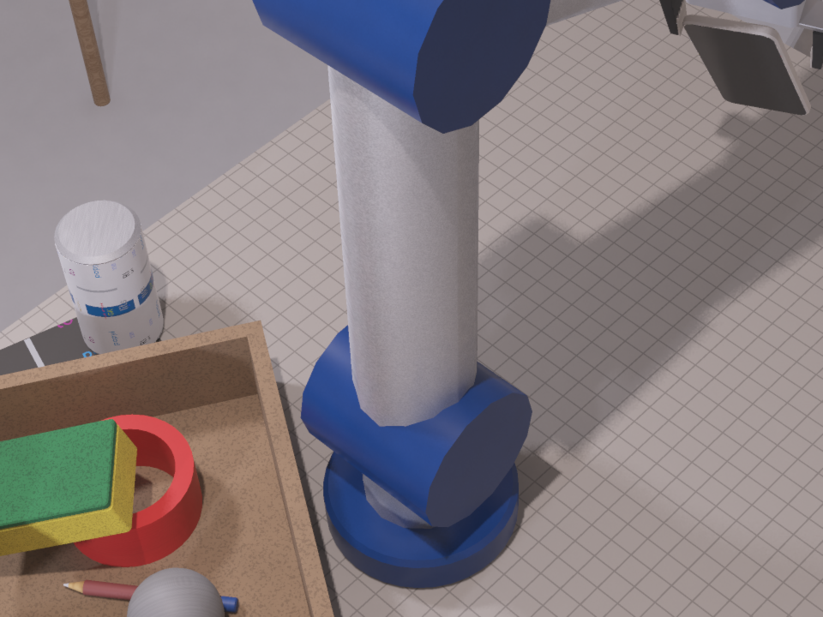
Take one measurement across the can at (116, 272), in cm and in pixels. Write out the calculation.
Physical span ≈ 6.4 cm
Edge pixels: (67, 285), (150, 265)
Span in the image = sqrt((150 - 67)^2 + (285 - 265)^2) = 85 px
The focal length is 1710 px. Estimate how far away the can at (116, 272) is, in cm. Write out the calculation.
Distance from the camera = focal length * physical span / span in the image = 1710 * 6.4 / 85 = 128.8 cm
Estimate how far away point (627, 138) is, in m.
1.51
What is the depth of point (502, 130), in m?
1.52
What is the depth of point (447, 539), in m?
1.21
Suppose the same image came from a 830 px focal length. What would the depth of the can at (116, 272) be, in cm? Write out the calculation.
Distance from the camera = focal length * physical span / span in the image = 830 * 6.4 / 85 = 62.5 cm
